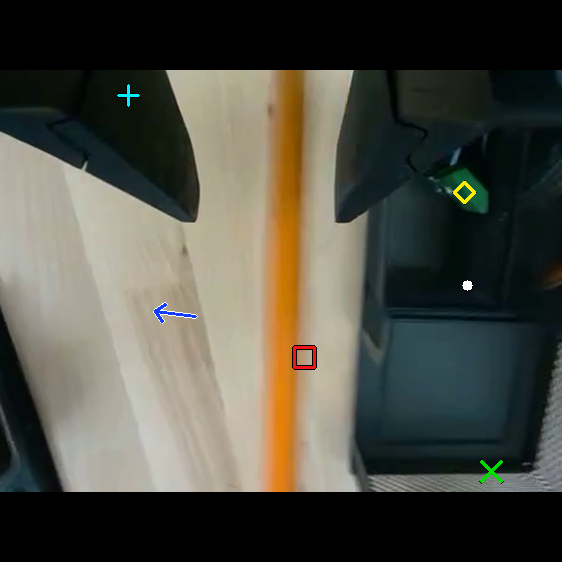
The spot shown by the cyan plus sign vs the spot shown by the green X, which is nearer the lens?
The spot shown by the cyan plus sign
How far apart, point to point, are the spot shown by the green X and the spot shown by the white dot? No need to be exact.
4 inches
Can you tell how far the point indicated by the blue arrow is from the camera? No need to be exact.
8 inches
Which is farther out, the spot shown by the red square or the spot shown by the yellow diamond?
The spot shown by the red square
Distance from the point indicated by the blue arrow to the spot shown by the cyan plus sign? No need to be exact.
6 inches
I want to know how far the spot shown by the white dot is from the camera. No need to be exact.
8 inches
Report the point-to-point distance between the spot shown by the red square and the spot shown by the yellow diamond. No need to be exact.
4 inches
